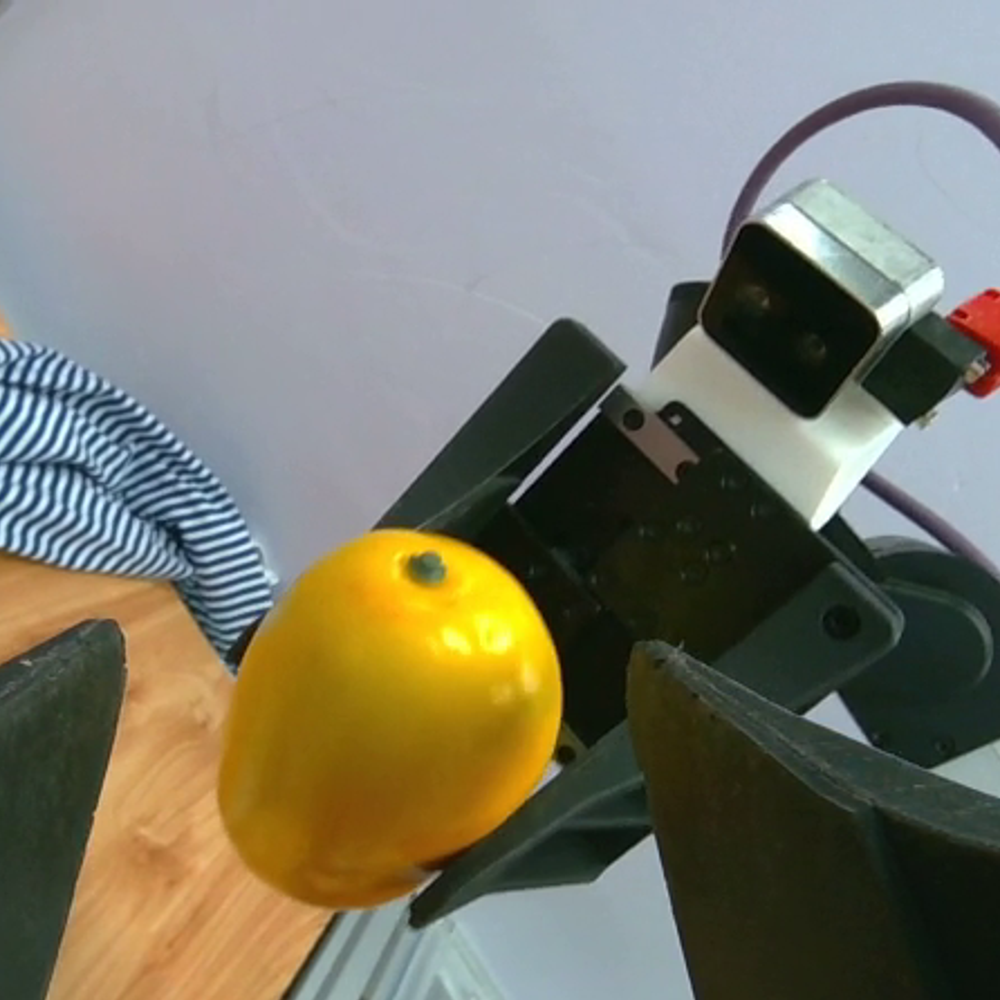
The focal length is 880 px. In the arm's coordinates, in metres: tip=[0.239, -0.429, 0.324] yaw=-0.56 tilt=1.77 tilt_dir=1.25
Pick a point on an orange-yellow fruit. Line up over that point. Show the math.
Orange-yellow fruit: pixel (395, 711)
Spot straight below the gripper: (321, 687)
Offset right in the image ≈ 0.007 m
Offset up in the image ≈ -0.007 m
Image right, in the arm's axes = (cos(yaw), sin(yaw)) = (cos(-0.56), sin(-0.56)) = (0.847, -0.531)
Image up, in the arm's axes = (-sin(yaw), cos(yaw)) = (0.531, 0.847)
Move = offset right × image right + offset up × image up = 0.007 × (0.847, -0.531) + (-0.007) × (0.531, 0.847) = (0.002, -0.010) m
Target = tip + move = (0.239, -0.429) + (0.002, -0.010) = (0.241, -0.439) m
Length of the move = √(0.002² + (-0.010)²) = 0.010 m
Lined up before the move (within 0.02 m)? 0.010 < 0.02, so yes
